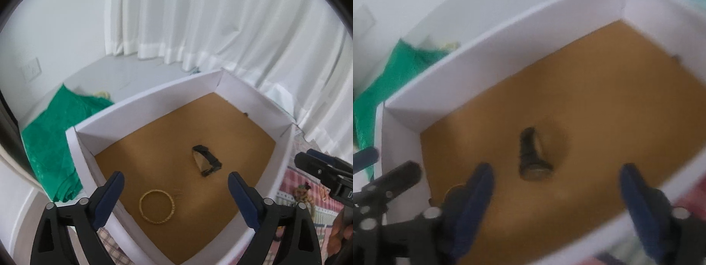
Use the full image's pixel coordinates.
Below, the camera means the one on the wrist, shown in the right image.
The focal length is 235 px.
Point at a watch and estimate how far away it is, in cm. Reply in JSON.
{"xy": [533, 157], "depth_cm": 26.6}
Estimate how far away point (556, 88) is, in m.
0.360
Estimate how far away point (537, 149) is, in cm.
27.9
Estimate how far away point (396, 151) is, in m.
0.282
